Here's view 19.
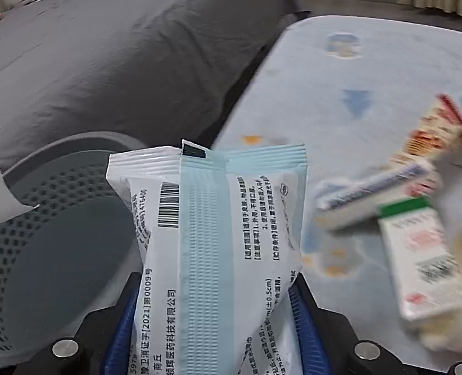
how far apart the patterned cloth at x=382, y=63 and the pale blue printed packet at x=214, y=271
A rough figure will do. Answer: about 395mm
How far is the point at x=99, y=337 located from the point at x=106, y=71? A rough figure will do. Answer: about 540mm
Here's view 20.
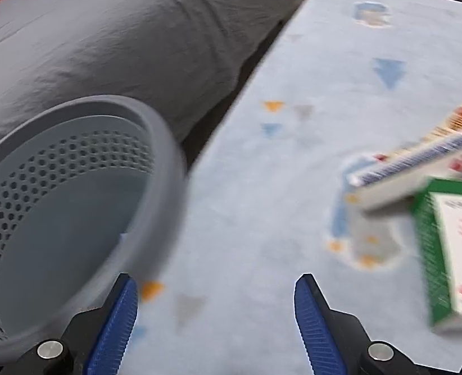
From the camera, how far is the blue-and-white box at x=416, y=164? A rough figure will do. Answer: about 182mm
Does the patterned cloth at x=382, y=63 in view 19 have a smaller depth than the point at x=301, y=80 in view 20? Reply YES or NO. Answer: NO
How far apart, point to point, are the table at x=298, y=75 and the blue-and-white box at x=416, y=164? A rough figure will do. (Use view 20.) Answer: about 161mm
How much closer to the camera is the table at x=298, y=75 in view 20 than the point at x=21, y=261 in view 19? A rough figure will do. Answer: 72mm
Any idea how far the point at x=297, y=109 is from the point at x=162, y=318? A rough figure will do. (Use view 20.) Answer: about 190mm
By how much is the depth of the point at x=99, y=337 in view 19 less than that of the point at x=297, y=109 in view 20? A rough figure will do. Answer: 196mm
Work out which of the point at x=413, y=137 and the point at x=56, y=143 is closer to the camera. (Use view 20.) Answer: the point at x=413, y=137
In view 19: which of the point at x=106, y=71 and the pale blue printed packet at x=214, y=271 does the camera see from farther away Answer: the point at x=106, y=71
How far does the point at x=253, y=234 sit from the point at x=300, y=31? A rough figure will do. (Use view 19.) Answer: about 467mm
